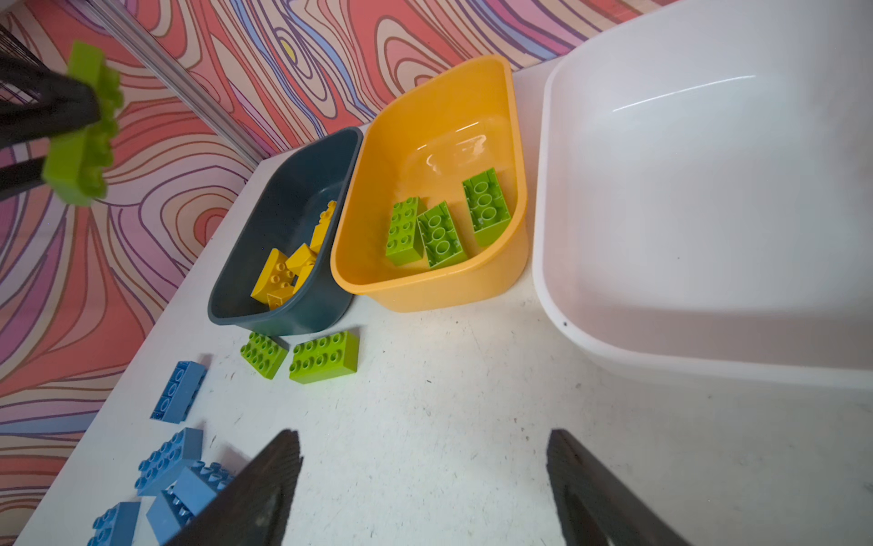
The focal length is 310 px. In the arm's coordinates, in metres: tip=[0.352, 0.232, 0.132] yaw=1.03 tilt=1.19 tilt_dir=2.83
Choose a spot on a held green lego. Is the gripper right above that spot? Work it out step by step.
Held green lego: pixel (80, 141)
Going straight down, the gripper lands at: (514, 483)
Error right in the picture ≈ -0.122 m
Error up in the picture ≈ 0.114 m
Picture right, in the arm's axes = (cos(yaw), sin(yaw)) = (cos(1.03), sin(1.03)) = (0.515, 0.857)
Picture up, in the arm's axes = (-sin(yaw), cos(yaw)) = (-0.857, 0.515)
Move = error right * picture right + error up * picture up = -0.122 * (0.515, 0.857) + 0.114 * (-0.857, 0.515) = (-0.161, -0.046) m
Goal = tip + move = (0.352, 0.232) + (-0.161, -0.046) = (0.191, 0.186) m
Distance to move = sqrt((-0.161)^2 + (-0.046)^2) = 0.167 m
Lined up (within 0.02 m)? 0.167 >= 0.02, so no
